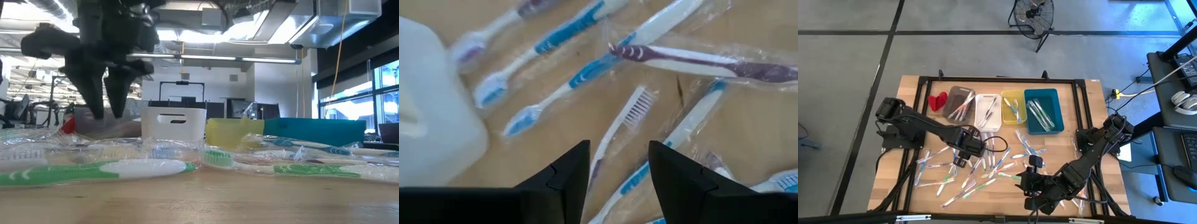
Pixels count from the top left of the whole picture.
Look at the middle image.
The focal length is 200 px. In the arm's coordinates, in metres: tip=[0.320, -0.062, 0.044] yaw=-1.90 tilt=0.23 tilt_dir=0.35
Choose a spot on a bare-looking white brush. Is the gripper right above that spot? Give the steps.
Bare-looking white brush: pixel (616, 124)
Going straight down, the gripper lands at: (622, 128)
Gap right in the image ≈ -0.004 m
Gap up in the image ≈ 0.003 m
Image right, in the arm's axes = (cos(yaw), sin(yaw)) = (cos(-1.90), sin(-1.90)) = (-0.323, -0.946)
Image up, in the arm's axes = (-sin(yaw), cos(yaw)) = (0.946, -0.323)
Move = gap right * image right + gap up * image up = -0.004 * (-0.323, -0.946) + 0.003 * (0.946, -0.323) = (0.004, 0.003) m
New position = tip + move = (0.320, -0.062) + (0.004, 0.003) = (0.324, -0.059) m
Length of the move = sqrt(0.004^2 + 0.003^2) = 0.005 m
Lined up (within 0.02 m)? 0.005 < 0.02, so yes
